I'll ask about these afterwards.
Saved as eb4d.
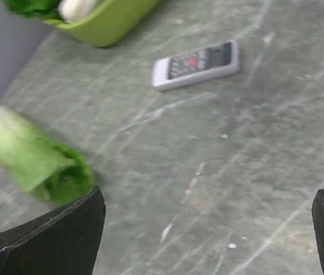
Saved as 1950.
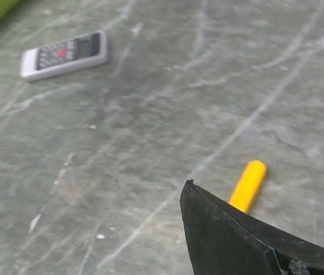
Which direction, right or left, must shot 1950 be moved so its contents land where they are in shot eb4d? Right.
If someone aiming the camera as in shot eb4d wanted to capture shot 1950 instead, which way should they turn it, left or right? Right.
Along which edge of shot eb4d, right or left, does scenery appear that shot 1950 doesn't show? Left.
